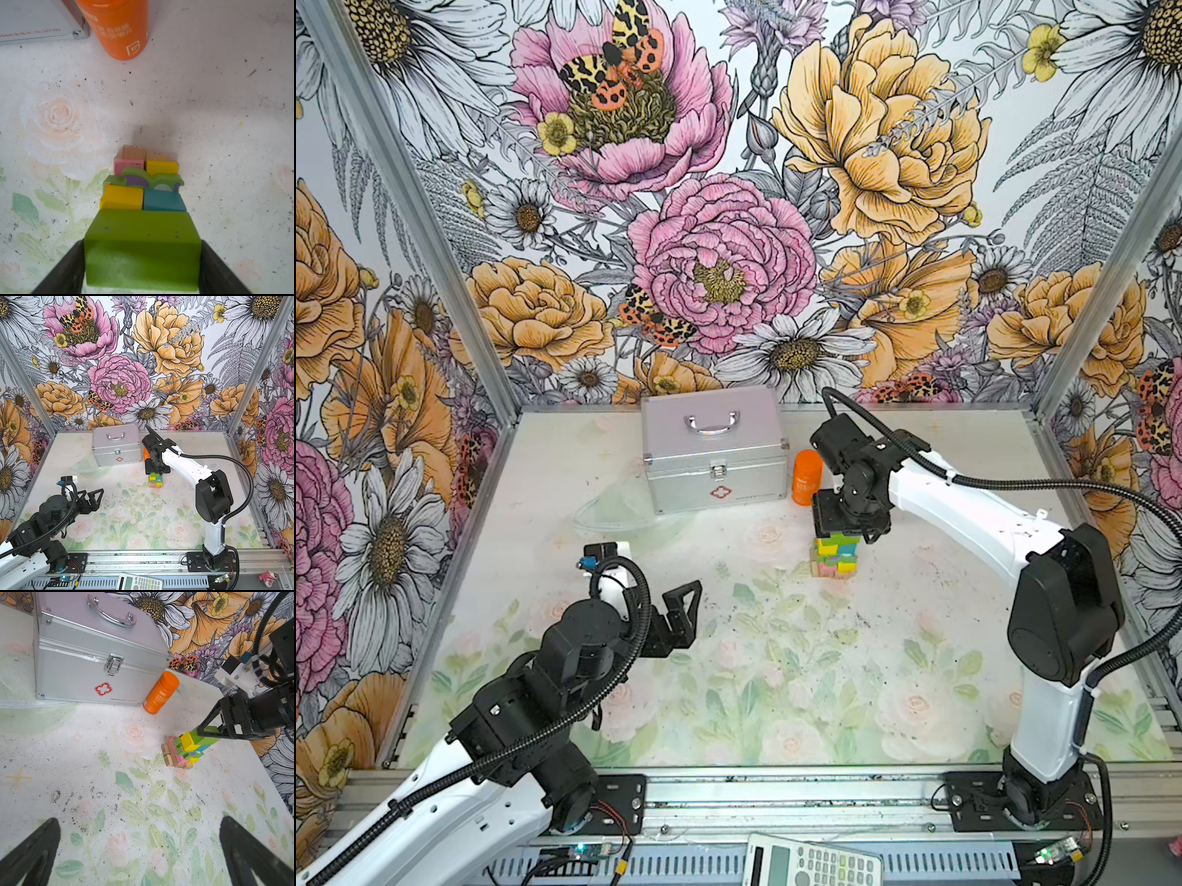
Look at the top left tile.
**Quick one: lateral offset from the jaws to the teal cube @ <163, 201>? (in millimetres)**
Right 19 mm

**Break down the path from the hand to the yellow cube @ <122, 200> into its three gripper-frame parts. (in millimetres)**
Left 11 mm, up 8 mm, forward 30 mm

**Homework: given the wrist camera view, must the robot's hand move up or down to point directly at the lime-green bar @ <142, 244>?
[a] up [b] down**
[a] up

